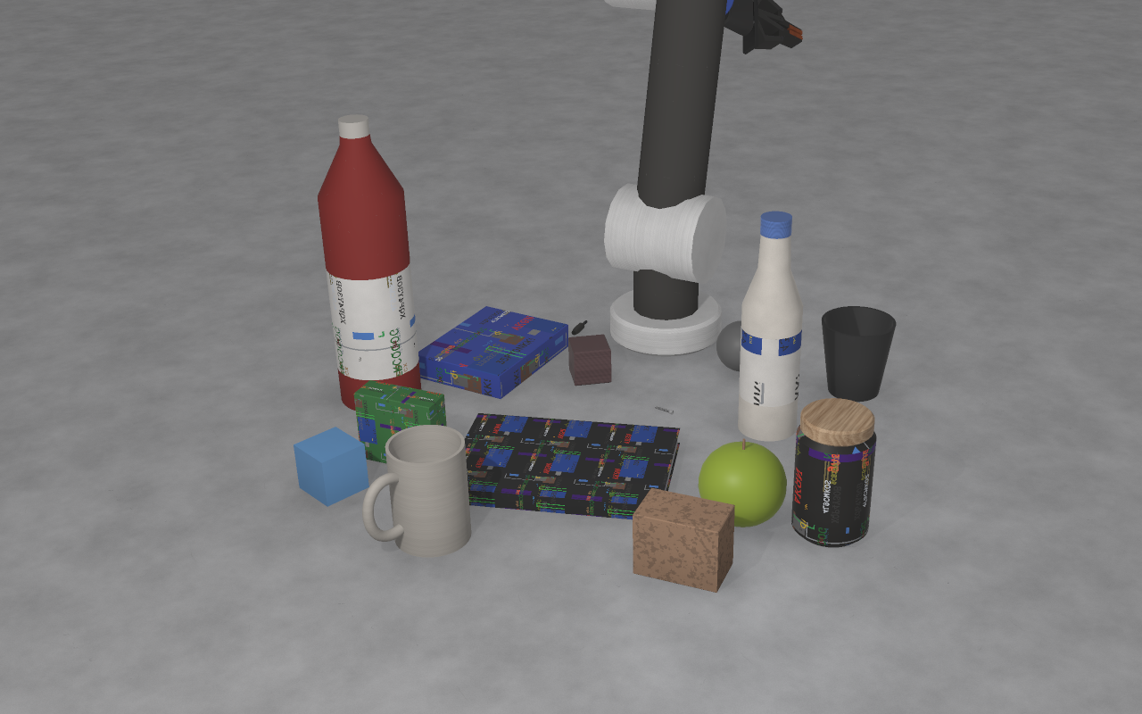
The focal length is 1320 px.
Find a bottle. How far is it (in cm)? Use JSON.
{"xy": [368, 266], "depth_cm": 134.0}
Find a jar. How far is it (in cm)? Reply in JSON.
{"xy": [833, 472], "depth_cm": 113.1}
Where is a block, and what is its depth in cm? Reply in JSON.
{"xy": [590, 360], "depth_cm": 144.7}
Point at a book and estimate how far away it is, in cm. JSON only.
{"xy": [566, 464], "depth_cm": 127.6}
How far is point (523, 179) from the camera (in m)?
2.09
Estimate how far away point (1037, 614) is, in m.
1.08
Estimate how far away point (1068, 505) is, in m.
1.22
